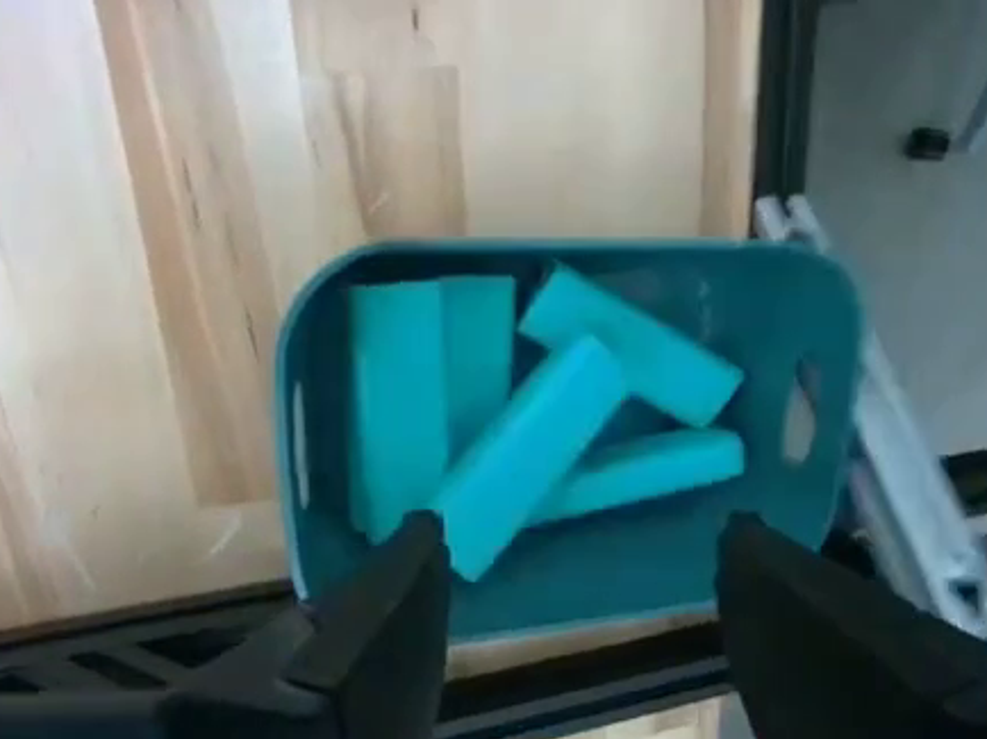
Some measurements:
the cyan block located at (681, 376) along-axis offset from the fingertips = 12.8 cm
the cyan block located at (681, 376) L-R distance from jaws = Right by 4.1 cm
